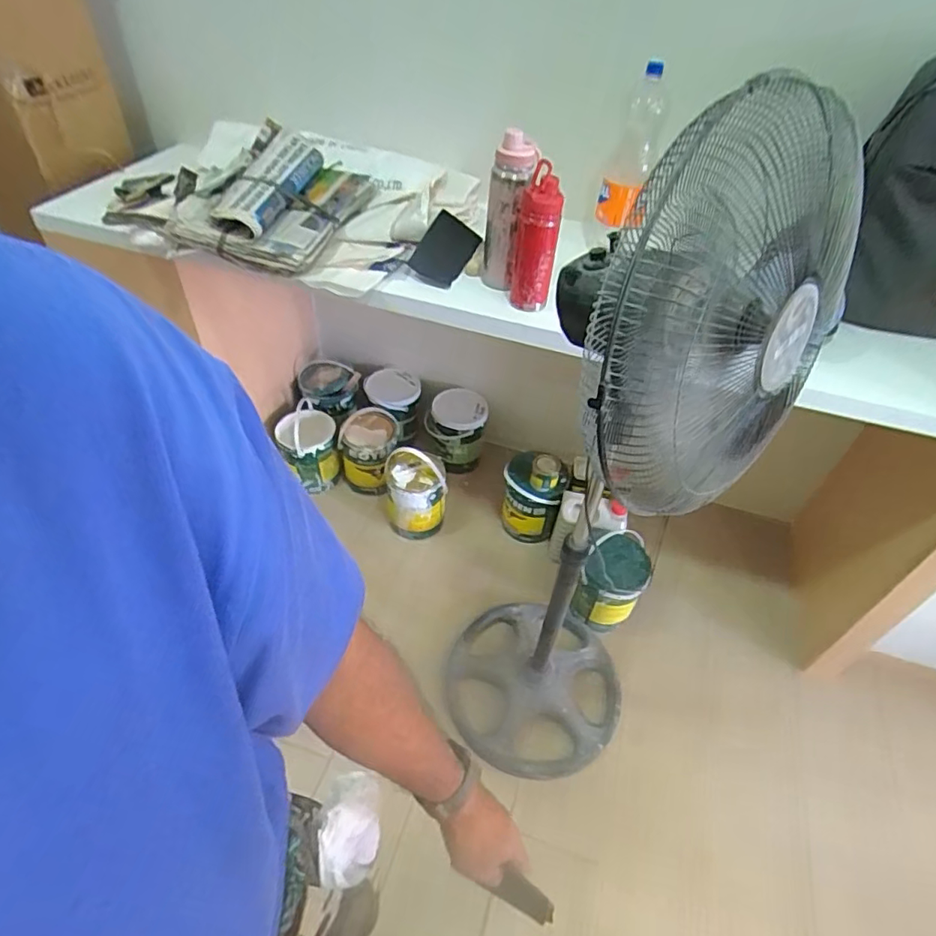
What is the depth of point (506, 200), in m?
1.00
